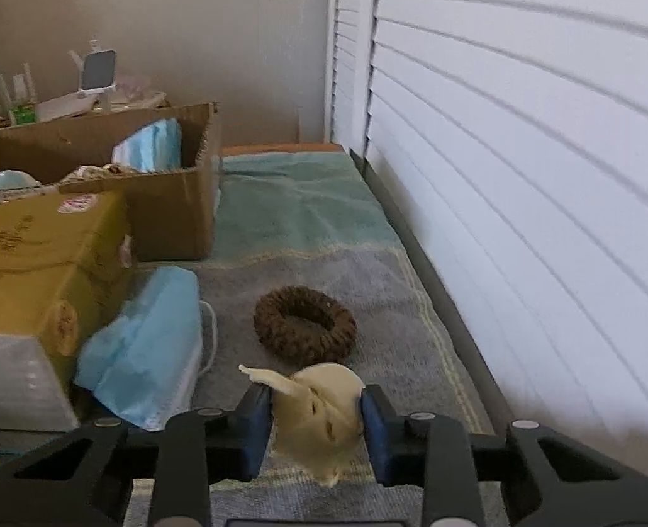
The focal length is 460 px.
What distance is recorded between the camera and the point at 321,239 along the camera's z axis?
305 millimetres

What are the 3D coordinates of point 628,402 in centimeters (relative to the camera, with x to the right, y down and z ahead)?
(10.1, 4.4, 12.5)

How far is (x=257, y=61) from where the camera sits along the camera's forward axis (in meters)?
0.906

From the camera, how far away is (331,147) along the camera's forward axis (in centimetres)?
47.7

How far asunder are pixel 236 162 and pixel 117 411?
0.299m

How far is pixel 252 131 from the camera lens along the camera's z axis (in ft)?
3.243

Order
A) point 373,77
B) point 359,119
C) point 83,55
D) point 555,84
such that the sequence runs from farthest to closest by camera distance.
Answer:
point 83,55 → point 359,119 → point 373,77 → point 555,84

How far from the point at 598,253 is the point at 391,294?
128 mm

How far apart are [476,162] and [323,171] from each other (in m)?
0.194

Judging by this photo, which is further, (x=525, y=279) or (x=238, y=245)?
(x=238, y=245)

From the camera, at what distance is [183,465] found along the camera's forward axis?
2.80 inches

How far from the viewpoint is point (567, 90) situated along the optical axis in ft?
0.497

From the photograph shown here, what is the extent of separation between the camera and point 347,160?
44.3 centimetres

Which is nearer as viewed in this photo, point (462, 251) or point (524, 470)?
point (524, 470)

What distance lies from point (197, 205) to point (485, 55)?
18.2cm

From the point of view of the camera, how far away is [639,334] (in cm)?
12.2

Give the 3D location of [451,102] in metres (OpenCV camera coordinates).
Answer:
(0.076, -0.097, 0.261)

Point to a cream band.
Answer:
(317, 412)

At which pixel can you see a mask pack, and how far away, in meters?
[148,145], 0.333 meters
